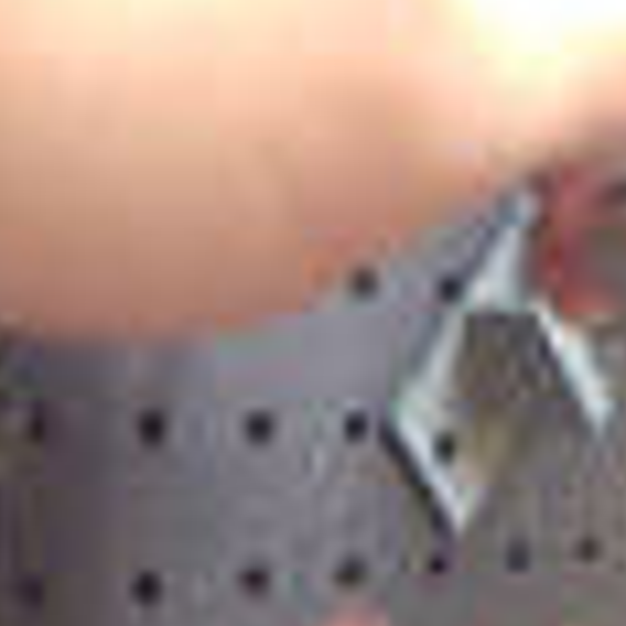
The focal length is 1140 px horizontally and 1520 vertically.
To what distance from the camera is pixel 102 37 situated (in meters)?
0.100

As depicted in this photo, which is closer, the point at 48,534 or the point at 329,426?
the point at 48,534

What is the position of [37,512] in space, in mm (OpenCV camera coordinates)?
(-53, 29, 213)

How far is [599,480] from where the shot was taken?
290 millimetres

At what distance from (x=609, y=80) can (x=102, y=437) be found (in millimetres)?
133

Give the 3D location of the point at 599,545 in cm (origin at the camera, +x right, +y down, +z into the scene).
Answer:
(7.5, 4.7, 29.2)

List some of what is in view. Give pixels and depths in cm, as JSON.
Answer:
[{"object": "grey clip", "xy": [512, 404], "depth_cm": 26.7}]

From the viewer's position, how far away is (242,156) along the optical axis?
0.102 metres

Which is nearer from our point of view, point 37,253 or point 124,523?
point 37,253

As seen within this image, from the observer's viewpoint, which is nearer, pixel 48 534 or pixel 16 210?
pixel 16 210

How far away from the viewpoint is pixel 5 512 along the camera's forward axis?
0.688 ft

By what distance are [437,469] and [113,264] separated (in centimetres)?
16.2

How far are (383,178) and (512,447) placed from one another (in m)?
0.178

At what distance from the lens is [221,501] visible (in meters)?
0.234

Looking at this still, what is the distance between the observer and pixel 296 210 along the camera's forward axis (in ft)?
0.345

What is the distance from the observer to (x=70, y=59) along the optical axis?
0.099m

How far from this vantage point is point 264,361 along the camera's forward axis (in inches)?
9.38

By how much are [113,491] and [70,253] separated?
0.122 meters
